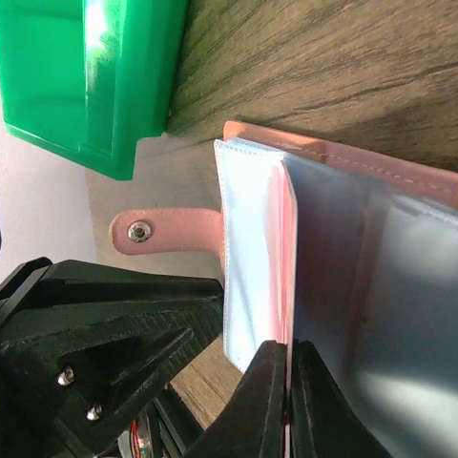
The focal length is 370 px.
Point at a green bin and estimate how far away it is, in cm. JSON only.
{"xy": [87, 66], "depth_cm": 16.3}
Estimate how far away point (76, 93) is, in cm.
21.6
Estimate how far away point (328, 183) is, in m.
0.097
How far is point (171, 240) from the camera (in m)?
0.150
